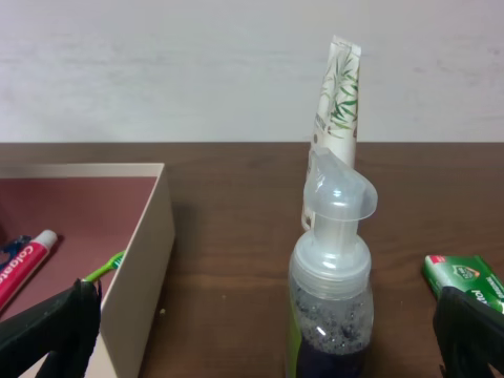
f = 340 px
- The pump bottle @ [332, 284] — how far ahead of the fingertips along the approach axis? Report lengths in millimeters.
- Close to 57 millimeters.
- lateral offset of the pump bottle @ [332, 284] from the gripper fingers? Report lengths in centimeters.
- I'd say 3.2 centimeters to the right.
